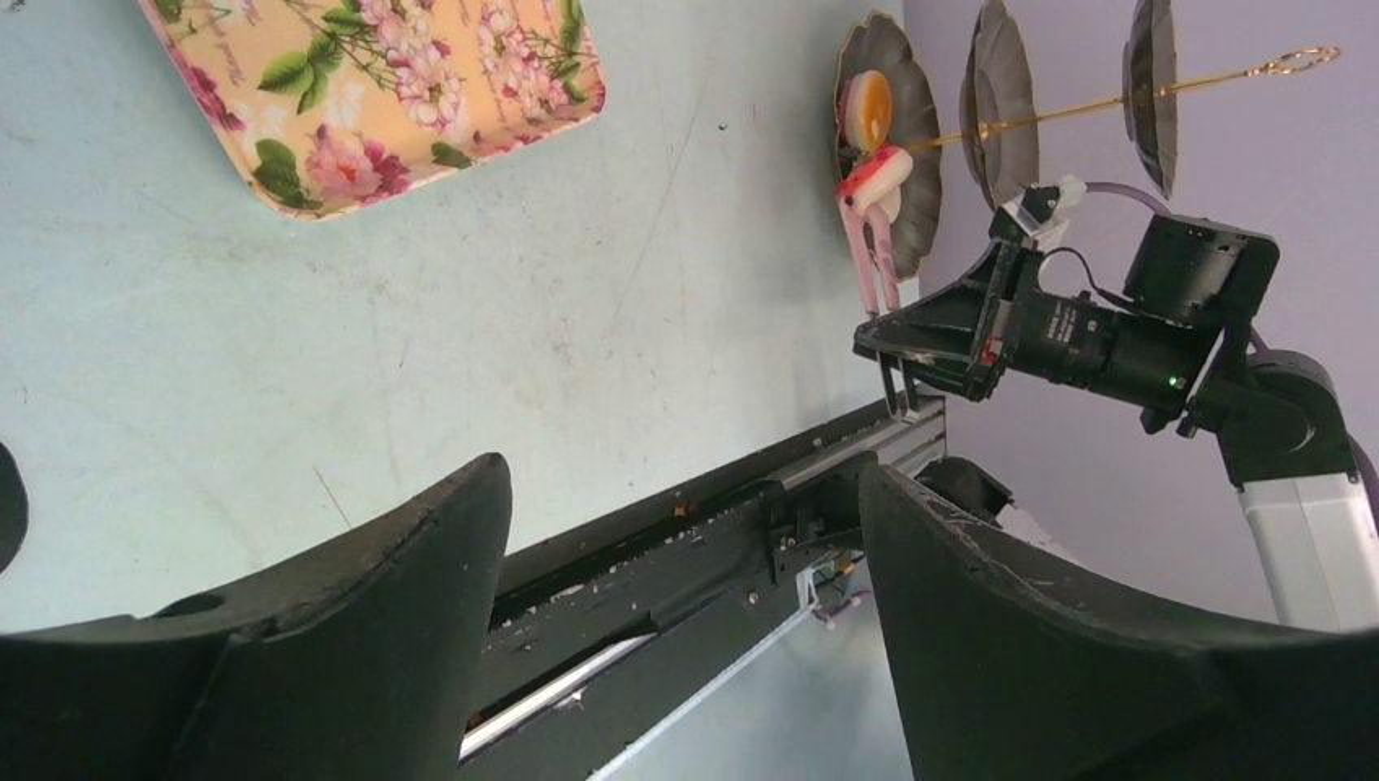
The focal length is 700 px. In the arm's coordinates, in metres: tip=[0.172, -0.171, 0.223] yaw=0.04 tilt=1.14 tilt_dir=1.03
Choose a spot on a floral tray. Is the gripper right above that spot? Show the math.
Floral tray: pixel (361, 93)
Spot straight below the gripper: (282, 428)
Gap right in the image: about 0.033 m
Gap up in the image: about 0.149 m
Image right, in the arm's axes = (cos(yaw), sin(yaw)) = (cos(0.04), sin(0.04)) = (0.999, 0.040)
Image up, in the arm's axes = (-sin(yaw), cos(yaw)) = (-0.040, 0.999)
Move = gap right * image right + gap up * image up = 0.033 * (0.999, 0.040) + 0.149 * (-0.040, 0.999) = (0.027, 0.150) m
Goal = tip + move = (0.172, -0.171) + (0.027, 0.150) = (0.199, -0.021) m
Distance to move = sqrt(0.027^2 + 0.150^2) = 0.152 m
Lined up (within 0.02 m)? 0.152 >= 0.02, so no
